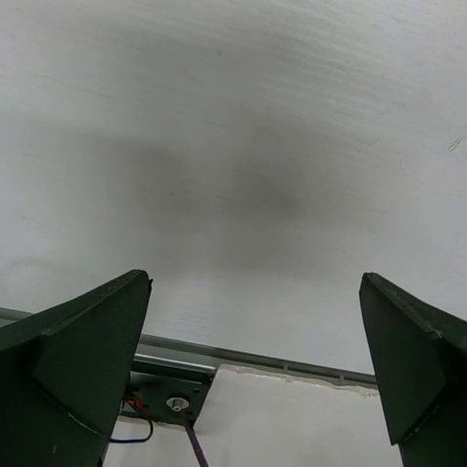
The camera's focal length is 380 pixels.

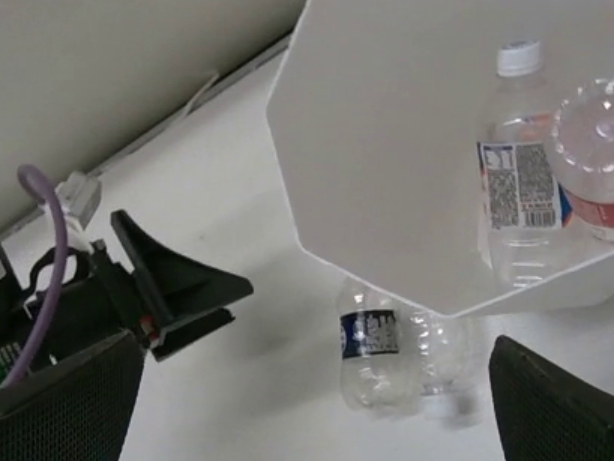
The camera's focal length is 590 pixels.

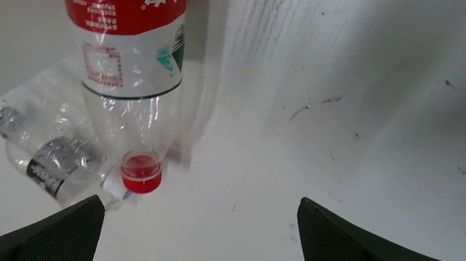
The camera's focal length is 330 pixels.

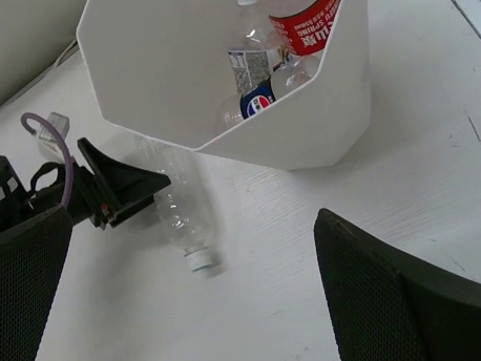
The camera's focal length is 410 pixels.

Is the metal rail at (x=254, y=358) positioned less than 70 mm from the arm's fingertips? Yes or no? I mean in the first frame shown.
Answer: no
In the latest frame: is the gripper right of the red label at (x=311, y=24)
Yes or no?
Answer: no
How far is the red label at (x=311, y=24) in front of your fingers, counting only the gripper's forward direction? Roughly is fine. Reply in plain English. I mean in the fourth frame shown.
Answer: Only counting the approach direction, the red label at (x=311, y=24) is forward of the fingertip plane by 235 mm.
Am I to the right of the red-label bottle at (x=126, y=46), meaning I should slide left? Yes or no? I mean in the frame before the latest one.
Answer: yes
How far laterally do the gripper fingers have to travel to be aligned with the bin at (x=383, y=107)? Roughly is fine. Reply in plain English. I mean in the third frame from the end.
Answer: With respect to the gripper tips, the lateral displacement of the bin at (x=383, y=107) is 34 mm right.
